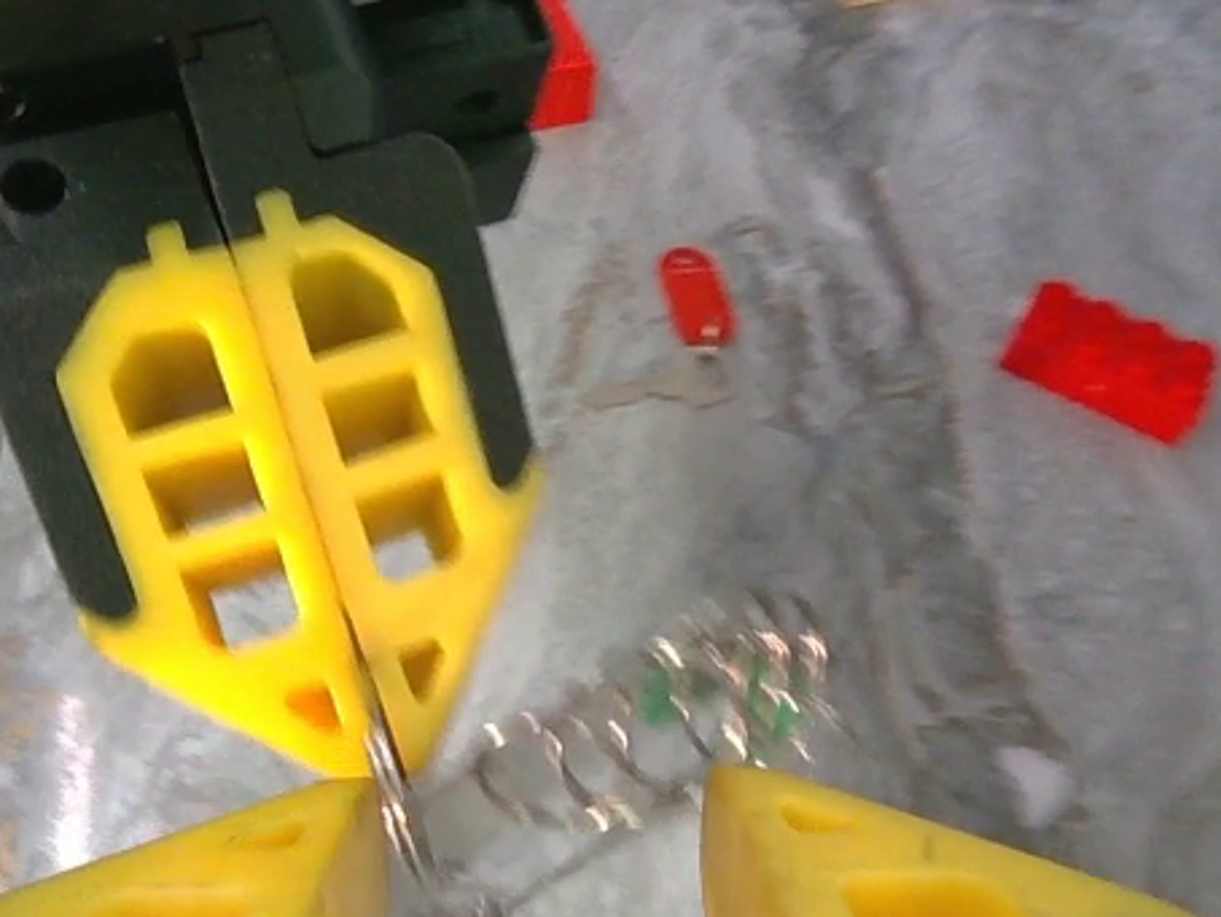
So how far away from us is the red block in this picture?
34.9 cm
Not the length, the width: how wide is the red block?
3.4 cm
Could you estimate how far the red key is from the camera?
38.4 cm
